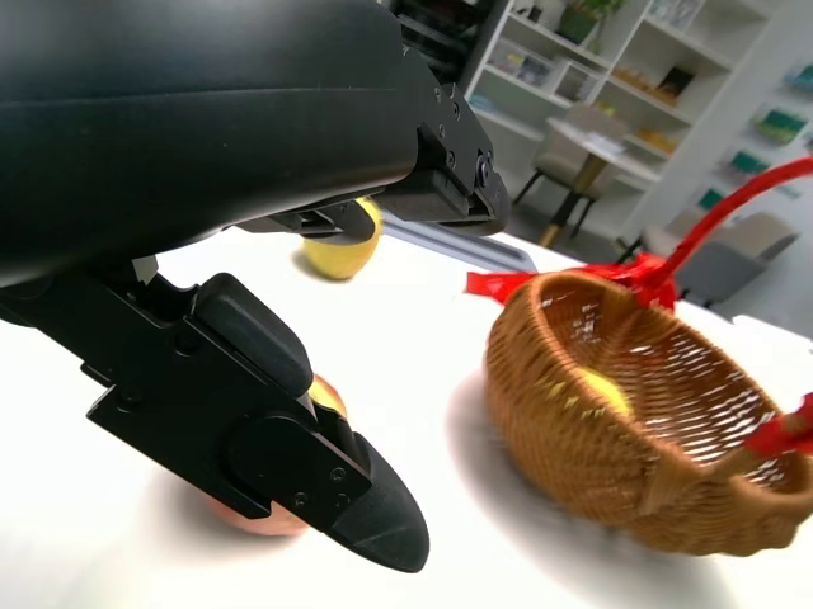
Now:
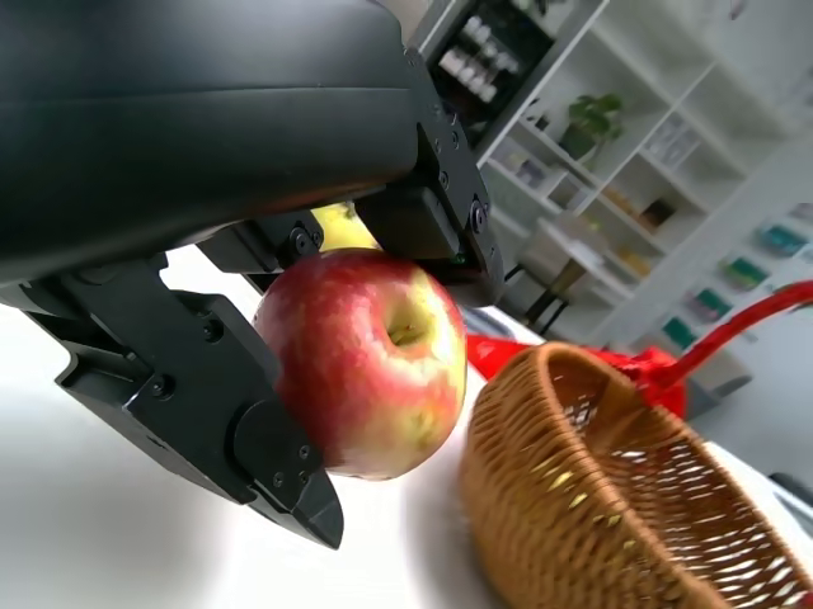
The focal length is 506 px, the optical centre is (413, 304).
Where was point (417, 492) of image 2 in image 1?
[456, 416]
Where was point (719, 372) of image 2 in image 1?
[761, 236]
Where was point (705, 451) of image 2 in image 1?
[700, 334]
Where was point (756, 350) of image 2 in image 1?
[799, 206]
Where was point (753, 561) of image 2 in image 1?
[751, 418]
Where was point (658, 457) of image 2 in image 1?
[663, 347]
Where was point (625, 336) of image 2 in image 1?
[659, 220]
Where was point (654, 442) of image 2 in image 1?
[657, 335]
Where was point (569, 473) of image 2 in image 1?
[561, 383]
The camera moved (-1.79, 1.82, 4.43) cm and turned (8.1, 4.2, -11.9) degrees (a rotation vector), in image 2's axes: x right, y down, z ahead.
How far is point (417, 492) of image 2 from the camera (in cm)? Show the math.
Same point in image 1: (456, 416)
Lens distortion: small
Without the rotation = (456, 416) rotated by (-8.1, -4.2, 11.9) degrees = (387, 496)
Parallax in x = 387 - 417 = -30 px
Pixels from centre = 387 - 413 = -26 px
Depth = (focal length * move right - pixels from centre * move ahead) / parallax = (506 * (-1.79) - (-26) * 4.43) / (-30) = (-905.74 - (-115.18)) / (-30) = -790.56 / (-30) = 26.4 cm
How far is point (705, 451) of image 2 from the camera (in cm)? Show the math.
Same point in image 1: (700, 334)
Lens distortion: small
Without the rotation = (700, 334) rotated by (-8.1, -4.2, 11.9) degrees = (640, 459)
Parallax in x = 640 - 705 = -65 px
Pixels from centre = 640 - 413 = 227 px
Depth = (focal length * move right - pixels from centre * move ahead) / parallax = (506 * (-1.79) - 227 * 4.43) / (-65) = (-905.74 - 1005.61) / (-65) = -1911.35 / (-65) = 29.4 cm
